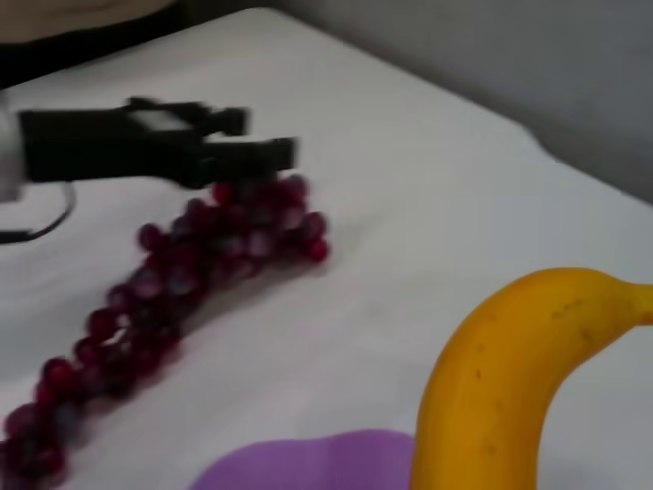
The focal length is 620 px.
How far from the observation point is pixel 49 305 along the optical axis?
38.3cm

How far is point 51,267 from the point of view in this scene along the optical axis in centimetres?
40.7

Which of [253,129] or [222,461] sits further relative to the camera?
[253,129]

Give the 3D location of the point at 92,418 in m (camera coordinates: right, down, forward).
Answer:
(-0.125, 0.089, 0.323)

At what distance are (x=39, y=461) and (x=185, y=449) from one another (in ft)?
0.218

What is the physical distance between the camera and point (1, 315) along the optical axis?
37.6 centimetres

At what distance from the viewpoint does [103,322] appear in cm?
33.9

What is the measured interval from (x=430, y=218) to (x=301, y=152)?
0.428 ft

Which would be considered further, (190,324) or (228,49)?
(228,49)

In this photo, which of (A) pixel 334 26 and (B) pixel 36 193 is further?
(A) pixel 334 26

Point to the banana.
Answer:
[510,388]

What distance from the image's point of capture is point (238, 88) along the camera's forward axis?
1.968 feet

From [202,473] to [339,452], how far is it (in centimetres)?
6.6

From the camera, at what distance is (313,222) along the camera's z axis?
0.402m

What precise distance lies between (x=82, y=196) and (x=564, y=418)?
0.363 metres

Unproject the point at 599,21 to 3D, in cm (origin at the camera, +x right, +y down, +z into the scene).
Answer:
(19.5, -16.5, 45.8)

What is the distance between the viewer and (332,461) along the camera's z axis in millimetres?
301

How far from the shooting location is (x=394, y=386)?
1.118ft
